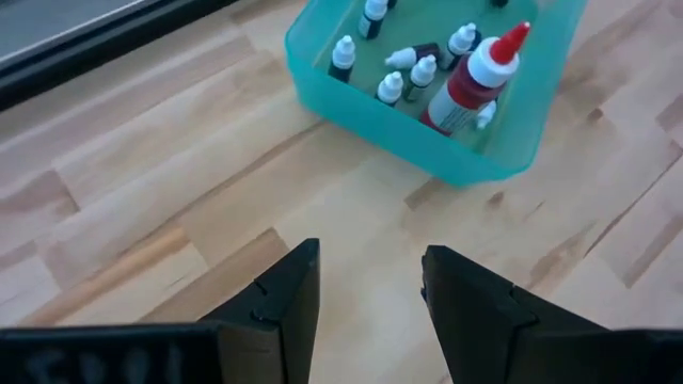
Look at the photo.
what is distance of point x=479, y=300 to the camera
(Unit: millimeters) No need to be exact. 73
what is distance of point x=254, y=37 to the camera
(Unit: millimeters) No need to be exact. 300
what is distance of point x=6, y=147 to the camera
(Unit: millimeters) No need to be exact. 248
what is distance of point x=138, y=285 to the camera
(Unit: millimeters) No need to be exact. 237
